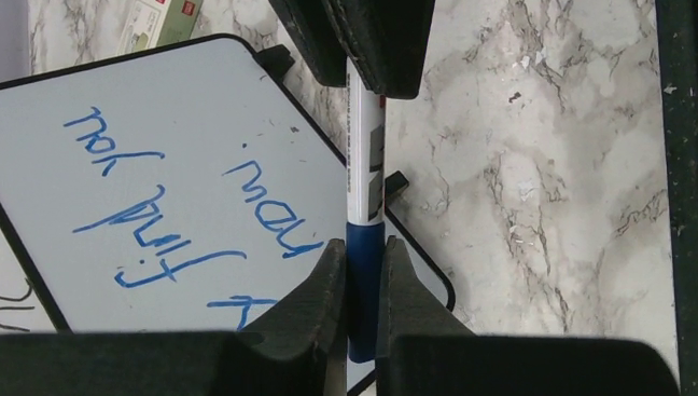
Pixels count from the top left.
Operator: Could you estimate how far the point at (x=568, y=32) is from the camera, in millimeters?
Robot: 306 mm.
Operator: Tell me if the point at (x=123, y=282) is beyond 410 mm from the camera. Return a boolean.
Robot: False
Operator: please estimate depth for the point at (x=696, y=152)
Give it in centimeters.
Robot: 26.9 cm.
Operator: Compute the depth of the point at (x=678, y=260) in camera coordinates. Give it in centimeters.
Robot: 27.4 cm.
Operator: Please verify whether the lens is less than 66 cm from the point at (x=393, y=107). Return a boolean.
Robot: True
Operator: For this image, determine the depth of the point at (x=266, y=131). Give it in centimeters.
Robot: 36.3 cm.
